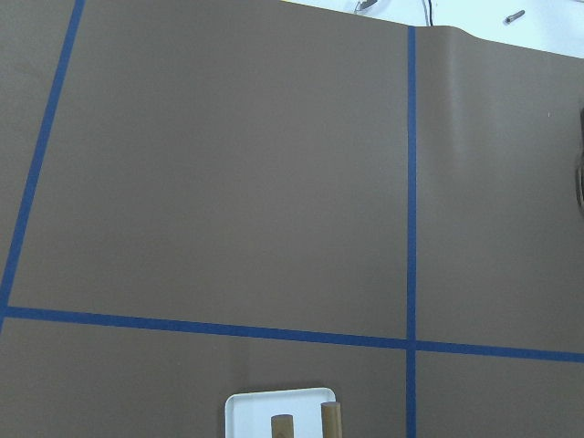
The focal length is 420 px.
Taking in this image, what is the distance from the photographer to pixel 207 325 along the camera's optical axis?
1.364 ft

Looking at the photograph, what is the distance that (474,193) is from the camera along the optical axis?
50.1 cm

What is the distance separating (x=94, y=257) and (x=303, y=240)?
20.9 cm

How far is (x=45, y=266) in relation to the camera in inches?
15.94

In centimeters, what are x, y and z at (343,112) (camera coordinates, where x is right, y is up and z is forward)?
(6.0, 12.8, 49.9)

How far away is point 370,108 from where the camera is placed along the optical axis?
19.97 inches

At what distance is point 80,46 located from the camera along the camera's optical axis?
467 mm

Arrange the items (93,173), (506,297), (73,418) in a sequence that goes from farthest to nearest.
(506,297), (93,173), (73,418)

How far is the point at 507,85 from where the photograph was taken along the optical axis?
0.550 m

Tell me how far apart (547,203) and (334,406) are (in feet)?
1.238

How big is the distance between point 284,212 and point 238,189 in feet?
0.179

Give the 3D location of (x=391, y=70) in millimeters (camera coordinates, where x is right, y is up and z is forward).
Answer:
(123, 187, 526)

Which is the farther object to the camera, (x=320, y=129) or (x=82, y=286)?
(x=320, y=129)

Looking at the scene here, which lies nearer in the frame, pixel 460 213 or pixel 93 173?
pixel 93 173

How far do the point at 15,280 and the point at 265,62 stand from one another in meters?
0.348

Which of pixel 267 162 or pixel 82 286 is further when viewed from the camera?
pixel 267 162

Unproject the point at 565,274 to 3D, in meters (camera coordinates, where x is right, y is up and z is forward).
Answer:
(0.318, -0.062, 0.494)

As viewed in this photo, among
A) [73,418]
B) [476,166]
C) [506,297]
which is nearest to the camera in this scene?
[73,418]

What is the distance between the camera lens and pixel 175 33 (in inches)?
19.27

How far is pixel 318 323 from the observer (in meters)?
0.434

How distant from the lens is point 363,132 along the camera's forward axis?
497 millimetres

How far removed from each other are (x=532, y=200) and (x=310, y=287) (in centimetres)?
29.5

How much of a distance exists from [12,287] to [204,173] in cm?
21.1
